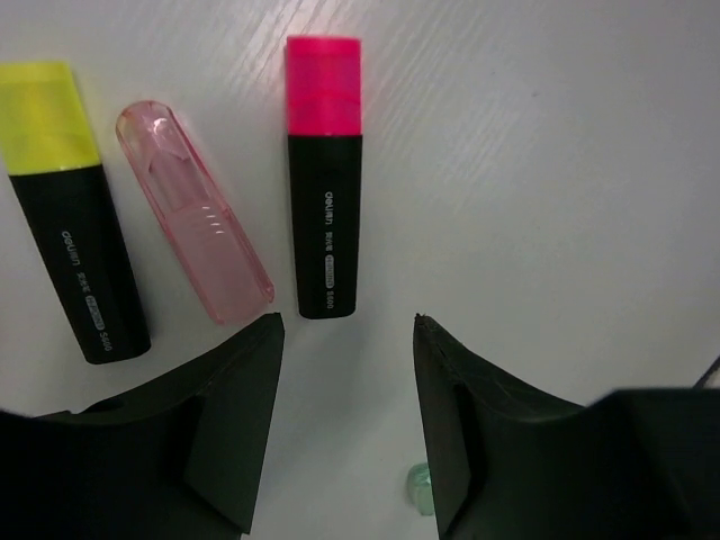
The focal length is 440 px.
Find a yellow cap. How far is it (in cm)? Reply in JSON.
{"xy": [46, 135], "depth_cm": 13.6}
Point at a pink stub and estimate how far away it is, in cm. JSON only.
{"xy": [323, 64], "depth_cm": 14.9}
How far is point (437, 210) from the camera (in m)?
0.189
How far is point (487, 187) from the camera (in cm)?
19.1
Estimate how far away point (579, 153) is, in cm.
19.7
